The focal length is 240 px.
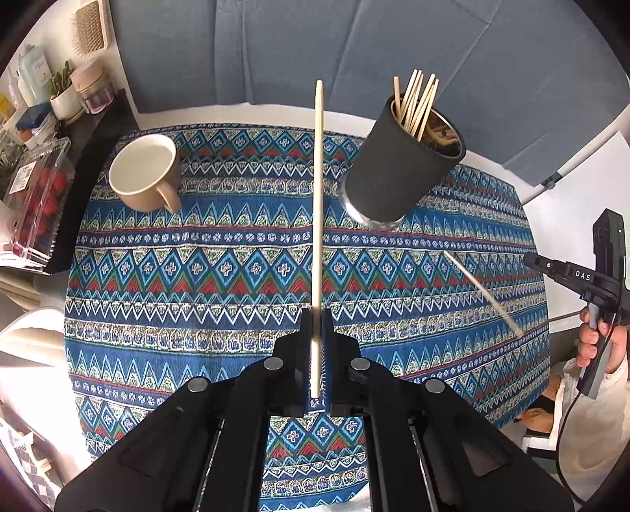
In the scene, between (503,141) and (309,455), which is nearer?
(309,455)

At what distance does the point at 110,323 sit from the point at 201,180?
0.24m

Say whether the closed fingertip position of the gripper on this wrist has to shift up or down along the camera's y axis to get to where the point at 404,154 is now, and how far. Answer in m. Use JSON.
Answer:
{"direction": "up", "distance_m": 0.145}

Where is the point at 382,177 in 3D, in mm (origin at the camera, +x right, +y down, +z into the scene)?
(82, -95, 269)

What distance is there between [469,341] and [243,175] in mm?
469

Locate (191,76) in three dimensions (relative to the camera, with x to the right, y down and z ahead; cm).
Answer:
(-20.6, -30.6, 28.6)

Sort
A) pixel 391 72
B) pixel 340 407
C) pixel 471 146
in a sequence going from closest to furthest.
pixel 340 407 → pixel 391 72 → pixel 471 146

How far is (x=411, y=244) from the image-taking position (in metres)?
0.38

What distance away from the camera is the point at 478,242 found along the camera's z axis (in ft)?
1.41

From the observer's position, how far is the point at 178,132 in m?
0.34

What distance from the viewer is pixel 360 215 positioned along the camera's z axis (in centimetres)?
34.1

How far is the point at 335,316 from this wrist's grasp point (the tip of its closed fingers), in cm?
18.1

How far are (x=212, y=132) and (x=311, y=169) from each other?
0.620 ft

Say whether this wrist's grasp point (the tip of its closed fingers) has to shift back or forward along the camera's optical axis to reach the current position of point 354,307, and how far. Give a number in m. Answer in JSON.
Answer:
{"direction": "forward", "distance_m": 0.184}

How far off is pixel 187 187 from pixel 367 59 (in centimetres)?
34.6

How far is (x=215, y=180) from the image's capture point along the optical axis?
0.33 metres

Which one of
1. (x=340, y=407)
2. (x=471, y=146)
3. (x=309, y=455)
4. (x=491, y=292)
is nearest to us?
(x=340, y=407)

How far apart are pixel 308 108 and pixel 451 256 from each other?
1.281 feet

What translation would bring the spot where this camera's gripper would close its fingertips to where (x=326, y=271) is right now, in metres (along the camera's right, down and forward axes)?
(0.018, -0.017, 0.192)

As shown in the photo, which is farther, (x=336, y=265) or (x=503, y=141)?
(x=503, y=141)

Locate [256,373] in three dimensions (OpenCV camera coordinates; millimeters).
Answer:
(-18, 37, 70)

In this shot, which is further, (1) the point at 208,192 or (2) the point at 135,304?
(1) the point at 208,192

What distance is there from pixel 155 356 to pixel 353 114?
50.4cm

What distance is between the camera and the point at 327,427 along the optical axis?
0.822ft

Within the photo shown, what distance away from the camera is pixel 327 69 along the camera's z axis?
1.007 feet

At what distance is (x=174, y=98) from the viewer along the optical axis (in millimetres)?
319

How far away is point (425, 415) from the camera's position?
0.172ft
